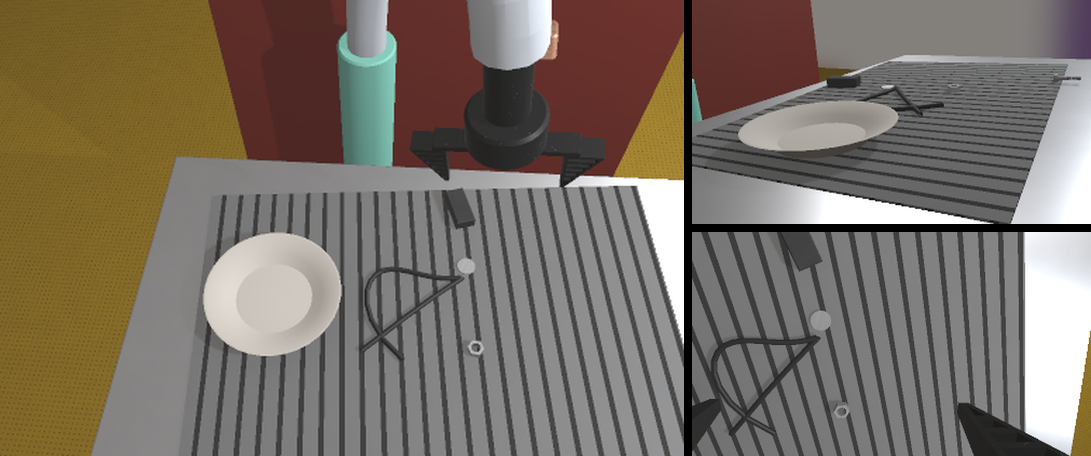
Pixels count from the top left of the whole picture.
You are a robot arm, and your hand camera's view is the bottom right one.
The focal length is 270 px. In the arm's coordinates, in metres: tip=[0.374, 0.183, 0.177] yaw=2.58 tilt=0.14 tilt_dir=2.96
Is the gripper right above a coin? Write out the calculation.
Coin: at (821, 320)
Where the gripper would land: (836, 319)
Offset right in the picture: about -0.017 m
Offset up in the picture: about 0.000 m
Picture right, in the arm's axes = (cos(yaw), sin(yaw)) = (cos(2.58), sin(2.58)) = (-0.846, 0.533)
Picture up, in the arm's axes = (-sin(yaw), cos(yaw)) = (-0.533, -0.846)
Move = offset right * picture right + offset up * picture up = -0.017 * (-0.846, 0.533) + 0.000 * (-0.533, -0.846) = (0.014, -0.009) m
Goal = tip + move = (0.374, 0.183) + (0.014, -0.009) = (0.388, 0.174) m
Distance to move = sqrt(0.014^2 + (-0.009)^2) = 0.017 m
Lined up (within 0.02 m)? 0.017 < 0.02, so yes
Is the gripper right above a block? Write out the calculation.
Block: at (798, 239)
Where the gripper would land: (836, 319)
Offset right in the picture: about -0.034 m
Offset up in the picture: about 0.080 m
Picture right, in the arm's axes = (cos(yaw), sin(yaw)) = (cos(2.58), sin(2.58)) = (-0.846, 0.533)
Picture up, in the arm's axes = (-sin(yaw), cos(yaw)) = (-0.533, -0.846)
Move = offset right * picture right + offset up * picture up = -0.034 * (-0.846, 0.533) + 0.080 * (-0.533, -0.846) = (-0.014, -0.086) m
Goal = tip + move = (0.374, 0.183) + (-0.014, -0.086) = (0.360, 0.097) m
Distance to move = sqrt((-0.014)^2 + (-0.086)^2) = 0.087 m
Lined up (within 0.02 m)? 0.087 >= 0.02, so no
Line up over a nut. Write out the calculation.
Nut: at (841, 413)
Where the gripper would land: (836, 319)
Offset right in the picture: about 0.003 m
Offset up in the picture: about -0.113 m
Picture right, in the arm's axes = (cos(yaw), sin(yaw)) = (cos(2.58), sin(2.58)) = (-0.846, 0.533)
Picture up, in the arm's axes = (-sin(yaw), cos(yaw)) = (-0.533, -0.846)
Move = offset right * picture right + offset up * picture up = 0.003 * (-0.846, 0.533) + (-0.113) * (-0.533, -0.846) = (0.058, 0.097) m
Goal = tip + move = (0.374, 0.183) + (0.058, 0.097) = (0.432, 0.280) m
Distance to move = sqrt(0.058^2 + 0.097^2) = 0.113 m
Already lined up (within 0.02 m)? 0.113 >= 0.02, so no
